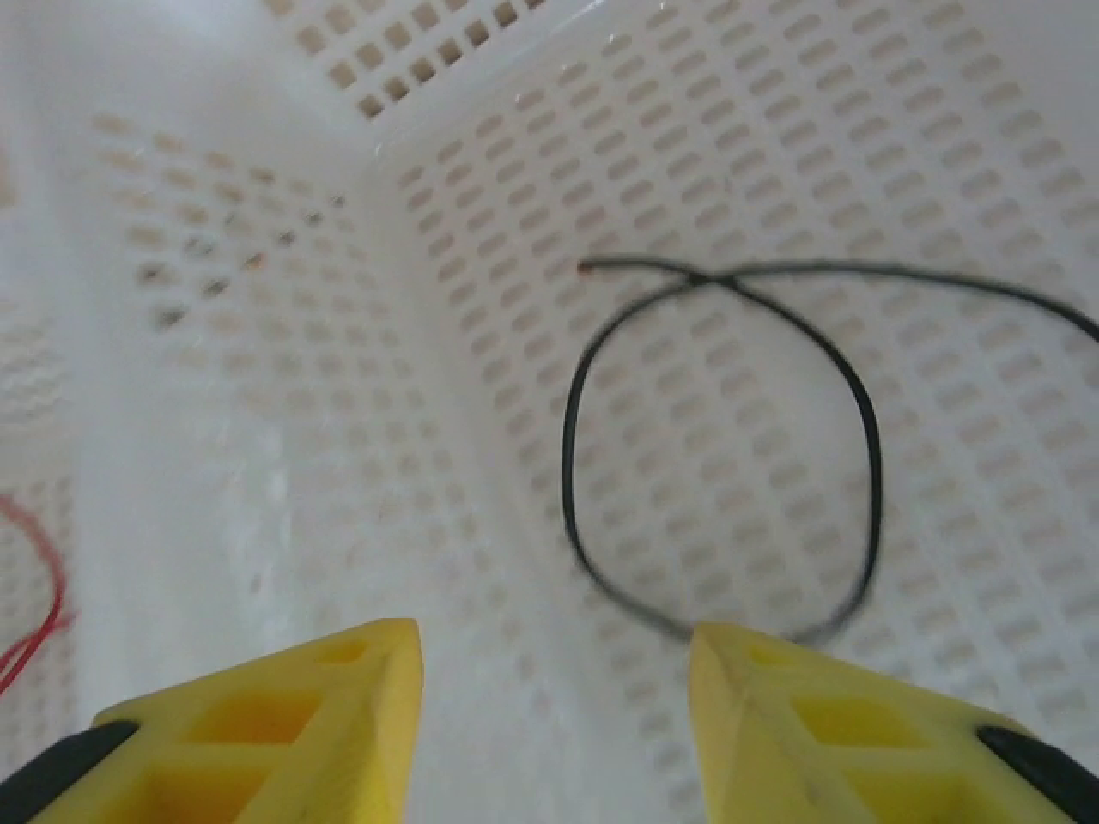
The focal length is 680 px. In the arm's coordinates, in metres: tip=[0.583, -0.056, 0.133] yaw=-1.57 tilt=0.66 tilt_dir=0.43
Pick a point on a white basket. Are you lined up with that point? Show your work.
White basket: pixel (303, 222)
Where the gripper would land if lowered vertically: (665, 574)
Error right in the picture ≈ -0.098 m
Error up in the picture ≈ 0.101 m
Picture right, in the arm's axes = (cos(yaw), sin(yaw)) = (cos(-1.57), sin(-1.57)) = (0.001, -1.000)
Picture up, in the arm's axes = (-sin(yaw), cos(yaw)) = (1.000, 0.001)
Move = error right × picture right + error up × picture up = -0.098 × (0.001, -1.000) + 0.101 × (1.000, 0.001) = (0.101, 0.098) m
New position = tip + move = (0.583, -0.056) + (0.101, 0.098) = (0.684, 0.042) m
Distance to move = √(0.101² + 0.098²) = 0.141 m
Lined up (within 0.02 m)? 0.141 ≥ 0.02, so no
